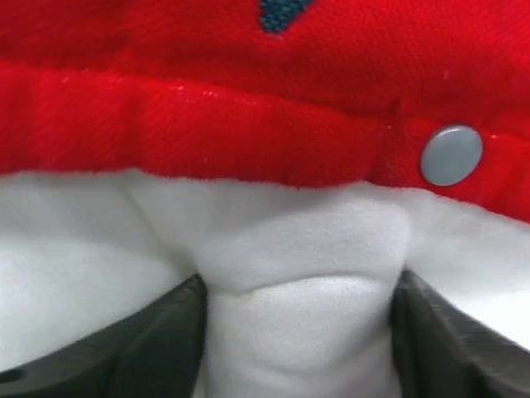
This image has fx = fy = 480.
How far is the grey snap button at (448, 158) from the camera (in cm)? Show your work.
Physical size ≈ 1.5 cm
Opposite edges: (432, 184), (469, 128)
Size in pixels = √((469 − 432)² + (184 − 128)²) = 67 px
Distance from the camera = focal length × physical size ÷ size in pixels = 480 × 1.5 ÷ 67 = 10.7 cm
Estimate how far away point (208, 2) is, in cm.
8.5
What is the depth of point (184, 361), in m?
0.114
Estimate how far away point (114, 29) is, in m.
0.086
